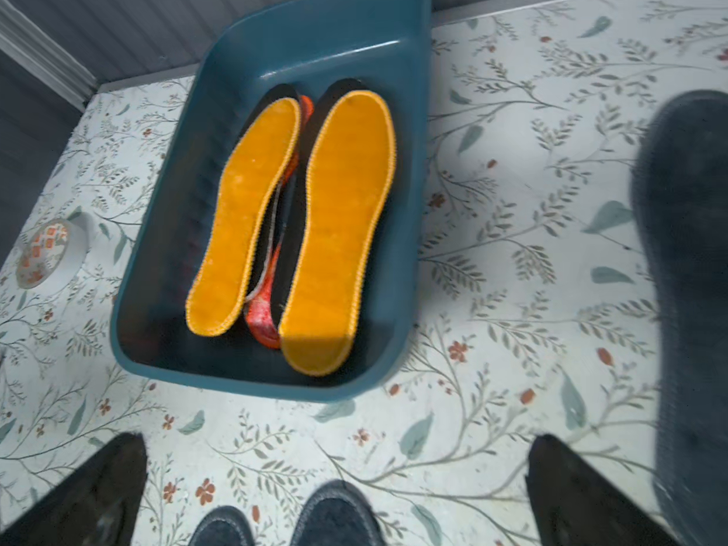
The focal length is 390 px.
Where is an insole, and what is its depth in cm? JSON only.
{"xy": [253, 169], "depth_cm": 37.3}
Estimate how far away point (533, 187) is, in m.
0.296
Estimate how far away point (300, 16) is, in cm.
40.6
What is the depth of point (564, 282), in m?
0.261
